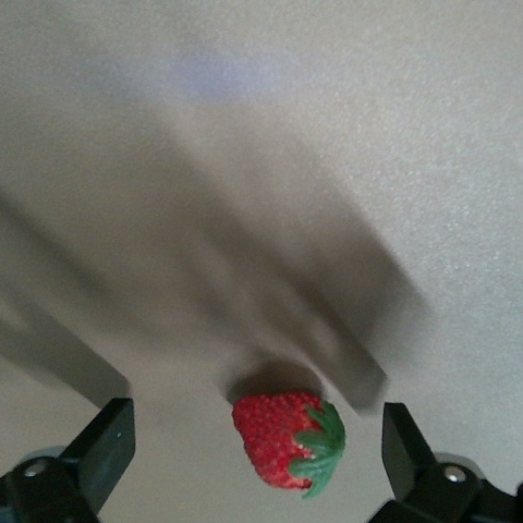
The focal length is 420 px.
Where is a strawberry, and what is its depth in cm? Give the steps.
Position in the image: (293, 430)
Endpoints: (244, 445), (343, 445)
Size in pixels = 343 - 244 = 99 px
True size ≈ 3.3 cm
Distance = focal length · true size / size in pixels = 420 · 3.3 / 99 = 14.0 cm
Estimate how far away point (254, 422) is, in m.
0.142
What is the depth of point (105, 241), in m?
0.122
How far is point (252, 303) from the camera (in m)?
0.133
